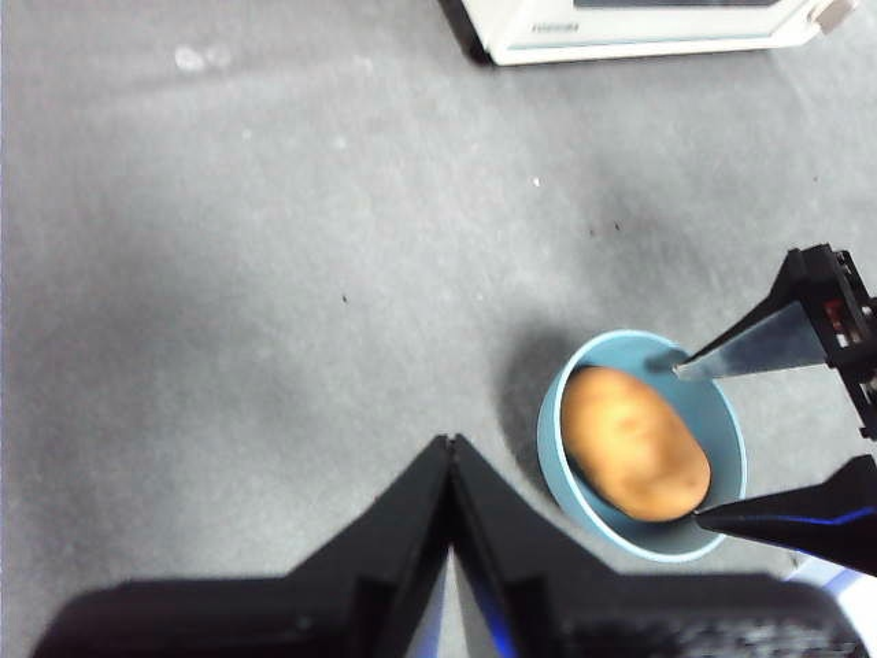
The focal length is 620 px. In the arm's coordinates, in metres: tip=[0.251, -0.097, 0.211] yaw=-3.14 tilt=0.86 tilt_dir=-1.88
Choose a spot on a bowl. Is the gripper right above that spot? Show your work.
Bowl: pixel (644, 355)
Spot straight below the gripper: (306, 569)
Error right in the picture ≈ 0.178 m
Error up in the picture ≈ 0.117 m
Picture right, in the arm's axes = (cos(yaw), sin(yaw)) = (cos(-3.14), sin(-3.14)) = (-1.000, -0.002)
Picture up, in the arm's axes = (-sin(yaw), cos(yaw)) = (0.002, -1.000)
Move = error right * picture right + error up * picture up = 0.178 * (-1.000, -0.002) + 0.117 * (0.002, -1.000) = (-0.178, -0.117) m
Target = tip + move = (0.251, -0.097) + (-0.178, -0.117) = (0.073, -0.214) m
Length of the move = sqrt((-0.178)^2 + (-0.117)^2) = 0.213 m
Lined up (within 0.02 m)? 0.213 >= 0.02, so no
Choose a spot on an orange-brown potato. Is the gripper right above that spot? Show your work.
Orange-brown potato: pixel (632, 444)
Spot straight below the gripper: (306, 569)
Error right in the picture ≈ 0.158 m
Error up in the picture ≈ 0.061 m
Picture right, in the arm's axes = (cos(yaw), sin(yaw)) = (cos(-3.14), sin(-3.14)) = (-1.000, -0.002)
Picture up, in the arm's axes = (-sin(yaw), cos(yaw)) = (0.002, -1.000)
Move = error right * picture right + error up * picture up = 0.158 * (-1.000, -0.002) + 0.061 * (0.002, -1.000) = (-0.158, -0.061) m
Target = tip + move = (0.251, -0.097) + (-0.158, -0.061) = (0.093, -0.158) m
Length of the move = sqrt((-0.158)^2 + (-0.061)^2) = 0.169 m
Lined up (within 0.02 m)? 0.169 >= 0.02, so no
